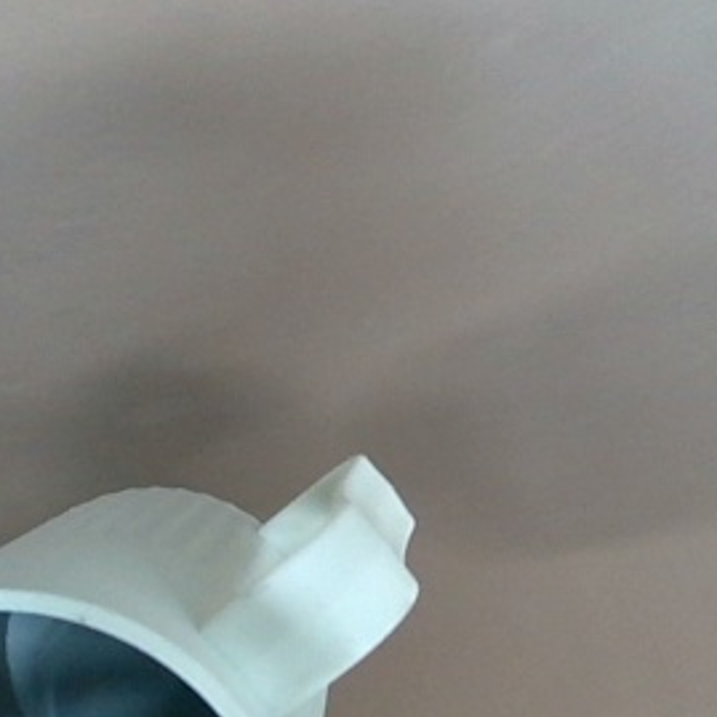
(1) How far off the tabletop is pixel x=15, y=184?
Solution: Its height is 0.0 cm.
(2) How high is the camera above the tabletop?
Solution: The camera is at 29.9 cm.
